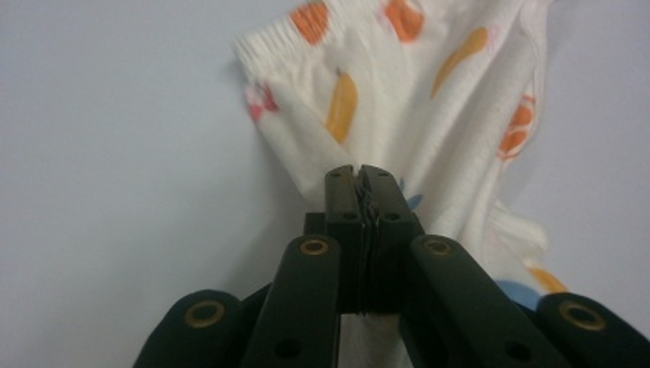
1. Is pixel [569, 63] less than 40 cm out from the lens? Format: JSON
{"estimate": true}
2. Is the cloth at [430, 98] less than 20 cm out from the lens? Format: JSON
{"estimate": true}
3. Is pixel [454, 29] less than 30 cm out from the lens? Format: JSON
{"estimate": true}
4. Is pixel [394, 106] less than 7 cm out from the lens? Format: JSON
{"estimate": false}
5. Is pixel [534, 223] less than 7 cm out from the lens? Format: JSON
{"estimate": false}
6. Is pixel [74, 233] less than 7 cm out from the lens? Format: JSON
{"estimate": false}
